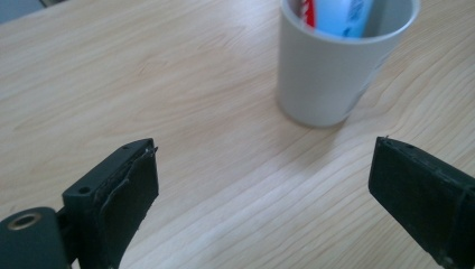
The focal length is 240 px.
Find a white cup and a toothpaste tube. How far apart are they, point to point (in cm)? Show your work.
White cup: at (331, 64), depth ≈ 14.6 cm
Toothpaste tube: at (335, 17), depth ≈ 15.0 cm
Offset in the image plane ≈ 3.1 cm
Depth offset = 15.0 − 14.6 = 0.4 cm
Total distance = √(offset in the image plane² + depth offset²) = √(3.1² + 0.4²) = 3.1 cm
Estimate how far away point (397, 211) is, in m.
0.082
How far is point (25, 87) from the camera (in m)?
0.257
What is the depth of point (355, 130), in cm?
20.8
